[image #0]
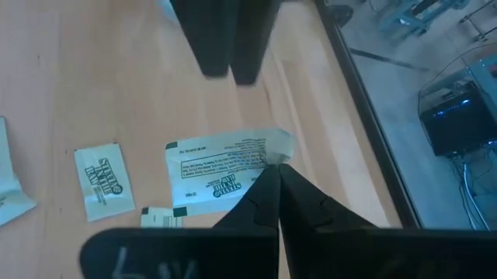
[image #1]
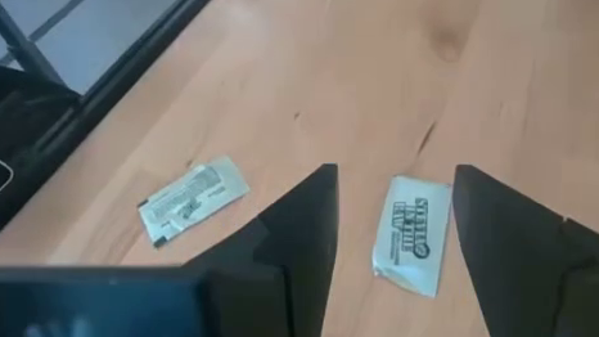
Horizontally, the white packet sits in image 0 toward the left.
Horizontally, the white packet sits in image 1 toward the right.
